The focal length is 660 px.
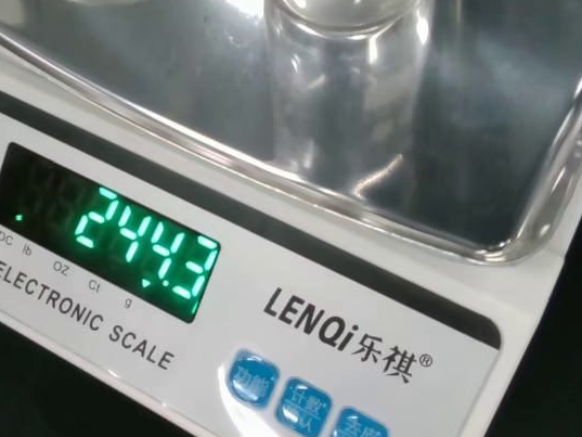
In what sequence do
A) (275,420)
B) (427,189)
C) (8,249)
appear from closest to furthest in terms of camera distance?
(427,189) → (275,420) → (8,249)

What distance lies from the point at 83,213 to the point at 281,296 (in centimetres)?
6.6

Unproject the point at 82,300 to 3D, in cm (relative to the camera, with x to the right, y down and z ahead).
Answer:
(-6.2, 2.5, 19.7)

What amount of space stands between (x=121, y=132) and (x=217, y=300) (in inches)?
2.21

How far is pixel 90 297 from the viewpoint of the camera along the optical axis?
197 mm

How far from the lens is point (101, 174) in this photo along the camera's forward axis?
194 millimetres

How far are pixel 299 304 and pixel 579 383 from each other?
3.76 inches

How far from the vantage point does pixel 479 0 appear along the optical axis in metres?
0.183

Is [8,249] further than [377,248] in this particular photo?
Yes

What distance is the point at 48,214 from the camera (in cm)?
20.0

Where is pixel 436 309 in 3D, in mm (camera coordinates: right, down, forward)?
(36, 23, 167)

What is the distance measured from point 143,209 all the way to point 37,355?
0.069 metres

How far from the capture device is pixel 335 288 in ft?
0.571

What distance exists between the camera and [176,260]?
0.617 feet

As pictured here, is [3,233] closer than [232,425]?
No

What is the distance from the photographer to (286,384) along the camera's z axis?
0.179 metres

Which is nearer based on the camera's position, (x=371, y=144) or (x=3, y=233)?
(x=371, y=144)

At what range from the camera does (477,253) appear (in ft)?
0.486

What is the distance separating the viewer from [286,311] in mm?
178

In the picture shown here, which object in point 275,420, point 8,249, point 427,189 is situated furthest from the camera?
point 8,249

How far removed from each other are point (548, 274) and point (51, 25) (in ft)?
0.484

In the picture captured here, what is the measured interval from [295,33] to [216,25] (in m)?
0.022

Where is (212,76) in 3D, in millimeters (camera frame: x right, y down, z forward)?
(-21, -38, 177)
